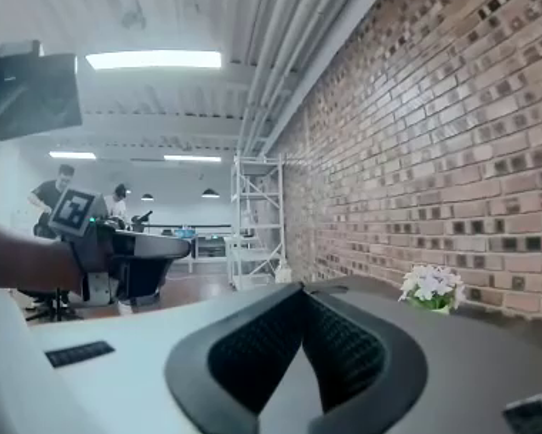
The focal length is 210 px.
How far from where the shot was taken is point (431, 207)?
0.729 m

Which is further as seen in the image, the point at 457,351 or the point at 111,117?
the point at 111,117

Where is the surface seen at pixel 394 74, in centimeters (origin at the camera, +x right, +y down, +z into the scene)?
(60.5, -69.1, 80.5)

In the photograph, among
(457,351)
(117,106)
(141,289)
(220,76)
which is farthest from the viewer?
(117,106)

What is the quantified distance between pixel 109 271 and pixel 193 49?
177.5 cm

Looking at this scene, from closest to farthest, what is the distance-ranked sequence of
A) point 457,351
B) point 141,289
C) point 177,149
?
point 141,289, point 457,351, point 177,149

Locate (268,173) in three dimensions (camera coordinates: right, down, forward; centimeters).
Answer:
(-4.2, -68.9, 339.0)

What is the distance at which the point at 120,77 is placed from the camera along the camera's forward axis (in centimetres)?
204.1

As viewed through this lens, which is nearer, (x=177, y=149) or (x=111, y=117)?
(x=111, y=117)

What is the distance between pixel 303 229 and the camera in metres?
2.207

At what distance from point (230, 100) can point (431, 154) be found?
3.204 meters

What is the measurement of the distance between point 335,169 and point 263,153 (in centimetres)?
296.1

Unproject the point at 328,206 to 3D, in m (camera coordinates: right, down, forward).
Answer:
(0.447, -0.077, 1.634)

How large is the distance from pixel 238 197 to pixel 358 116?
1875 millimetres

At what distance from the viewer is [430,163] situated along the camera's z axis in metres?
0.709

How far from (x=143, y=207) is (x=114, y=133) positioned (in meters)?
1.821

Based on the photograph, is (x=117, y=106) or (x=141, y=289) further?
(x=117, y=106)

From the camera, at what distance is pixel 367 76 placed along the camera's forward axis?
3.308ft

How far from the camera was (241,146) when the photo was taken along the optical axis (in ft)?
13.483

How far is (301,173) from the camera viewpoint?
2188 mm

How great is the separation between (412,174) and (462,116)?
33.2 cm

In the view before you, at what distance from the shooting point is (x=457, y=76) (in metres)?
0.501

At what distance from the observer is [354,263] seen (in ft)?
4.347
